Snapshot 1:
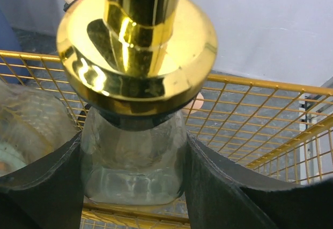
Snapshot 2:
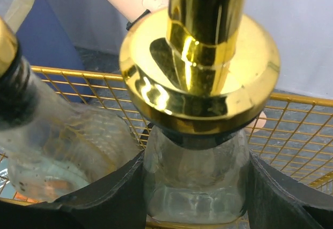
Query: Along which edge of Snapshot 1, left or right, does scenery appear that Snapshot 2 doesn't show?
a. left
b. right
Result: b
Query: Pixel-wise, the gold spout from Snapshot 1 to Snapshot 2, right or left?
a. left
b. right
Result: b
